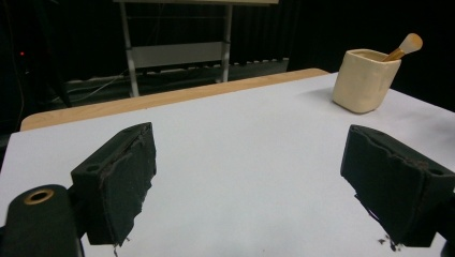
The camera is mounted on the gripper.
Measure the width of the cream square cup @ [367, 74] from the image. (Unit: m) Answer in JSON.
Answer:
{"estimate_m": 0.098}
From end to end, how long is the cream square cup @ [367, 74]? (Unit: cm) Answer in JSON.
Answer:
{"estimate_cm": 13.8}
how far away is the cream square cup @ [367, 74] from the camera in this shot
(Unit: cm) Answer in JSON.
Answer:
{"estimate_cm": 43.6}
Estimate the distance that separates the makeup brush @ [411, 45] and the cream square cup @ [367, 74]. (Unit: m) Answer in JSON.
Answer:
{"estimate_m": 0.089}
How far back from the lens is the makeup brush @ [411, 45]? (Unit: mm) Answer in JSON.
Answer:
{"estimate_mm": 422}
